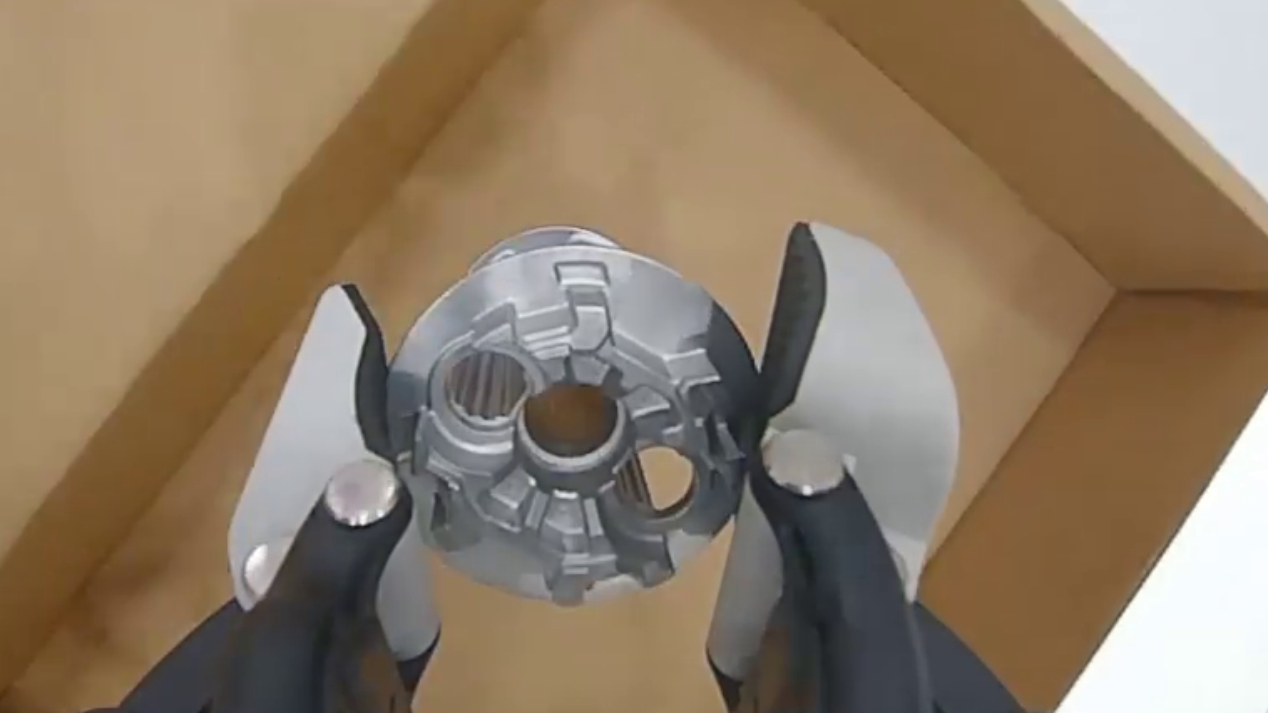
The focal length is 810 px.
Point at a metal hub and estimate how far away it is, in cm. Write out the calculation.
Location: (572, 360)
Edges: (494, 585), (647, 258)
Span in pixels = √((647 − 494)² + (585 − 258)²) = 361 px
Physical span ≈ 5.2 cm
Depth = focal length × physical span / span in pixels = 810 × 5.2 / 361 = 11.7 cm
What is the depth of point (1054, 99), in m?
0.204
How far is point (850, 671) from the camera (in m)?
0.068
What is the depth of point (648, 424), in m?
0.110
